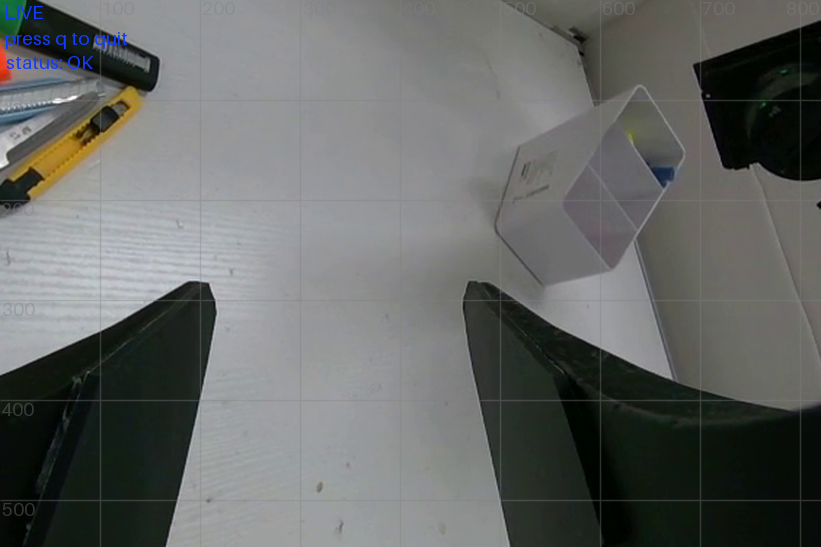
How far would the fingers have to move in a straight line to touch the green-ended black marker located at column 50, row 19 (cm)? 24.5
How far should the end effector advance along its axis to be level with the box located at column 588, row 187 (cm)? 27.7
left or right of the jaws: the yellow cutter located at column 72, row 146 left
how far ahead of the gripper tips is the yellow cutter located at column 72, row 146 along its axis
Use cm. 13.6
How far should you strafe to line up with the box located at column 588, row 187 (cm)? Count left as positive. -21.7
